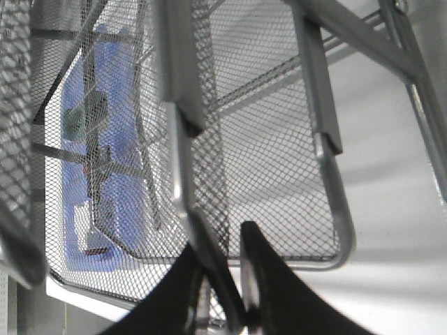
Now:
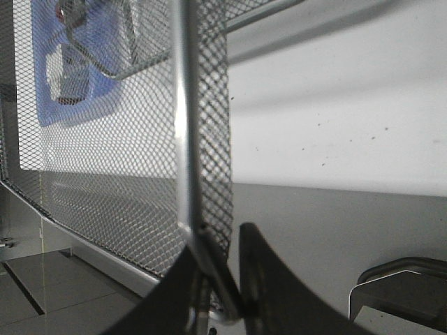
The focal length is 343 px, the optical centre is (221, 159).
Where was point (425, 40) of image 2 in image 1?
[441, 303]
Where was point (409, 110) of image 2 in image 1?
out of view
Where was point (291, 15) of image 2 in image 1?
[300, 236]
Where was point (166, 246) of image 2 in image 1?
out of view
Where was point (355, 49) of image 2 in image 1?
[370, 290]
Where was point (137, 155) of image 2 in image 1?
out of view
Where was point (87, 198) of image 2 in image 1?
out of view
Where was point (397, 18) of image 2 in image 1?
[408, 272]
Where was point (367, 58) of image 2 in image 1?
[385, 304]
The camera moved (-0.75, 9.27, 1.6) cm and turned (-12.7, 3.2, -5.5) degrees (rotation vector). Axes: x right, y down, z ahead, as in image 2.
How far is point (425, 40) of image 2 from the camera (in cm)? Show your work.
In image 1: (441, 303)
Lens distortion: small
Corrected for the turn = (441, 303) rotated by (12.7, -3.2, 5.5) degrees = (391, 234)
Parallax in y = 234 - 40 = 194 px
Pixels from centre = 234 - 159 = 75 px
Depth = (focal length · move down - pixels from centre · move ahead) / parallax = (343 · 9.27 - 75 · 1.6) / 194 = (3179.61 - 120) / 194 = 3059.61 / 194 = 15.8 cm
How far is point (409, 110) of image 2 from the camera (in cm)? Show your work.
In image 1: out of view, so can't triangulate
Depth by eye ≈ 16.6 cm
